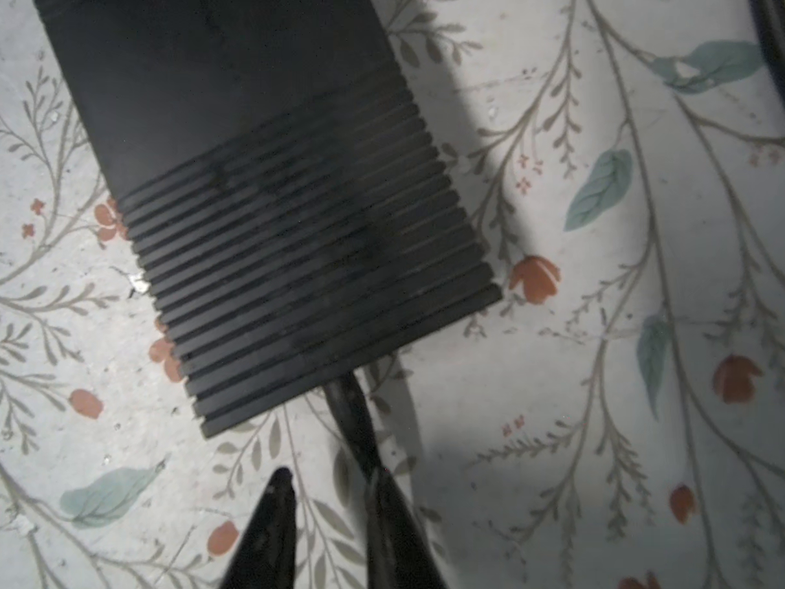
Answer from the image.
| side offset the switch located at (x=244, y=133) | Left 0.7 inches |
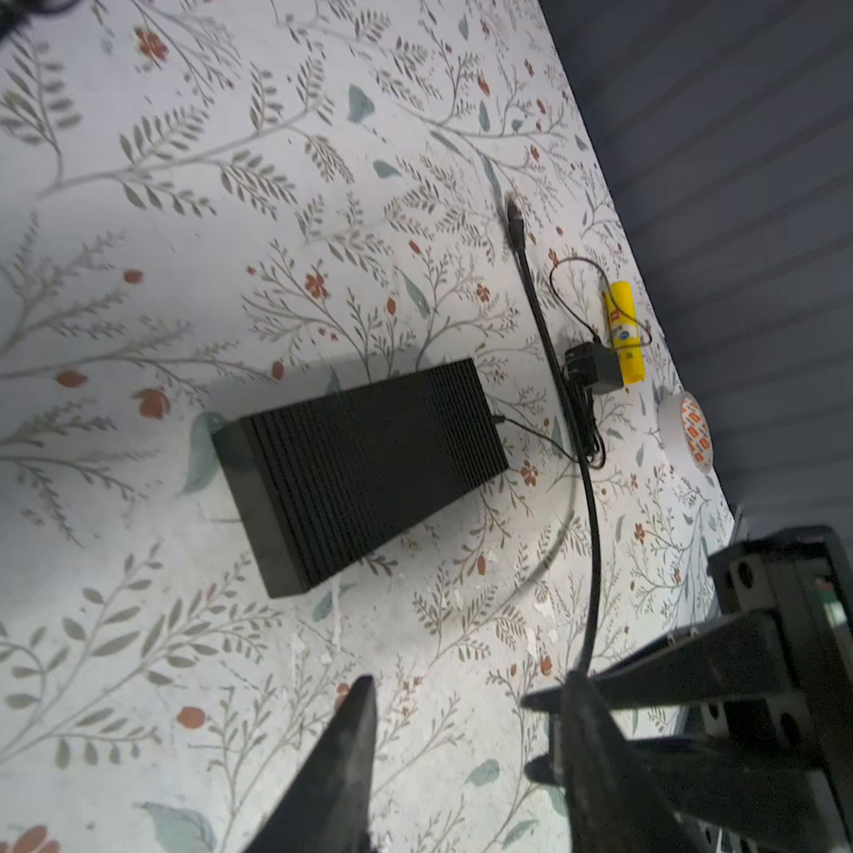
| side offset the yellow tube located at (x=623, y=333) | Right 6.3 inches |
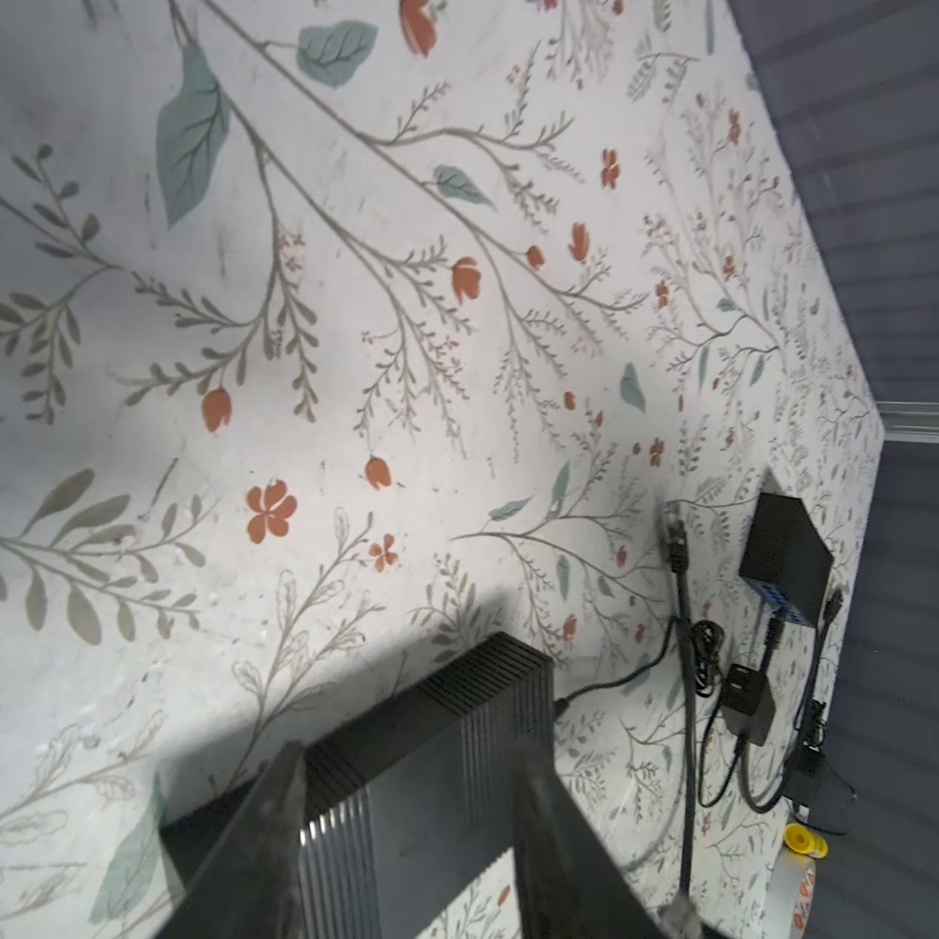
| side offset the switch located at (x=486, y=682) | Right 1.2 inches |
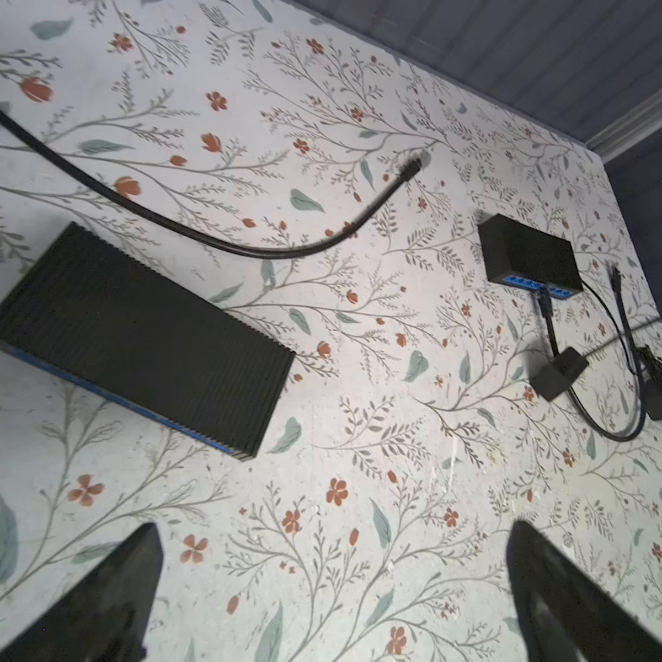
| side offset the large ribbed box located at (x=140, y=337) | Left 3.9 inches |
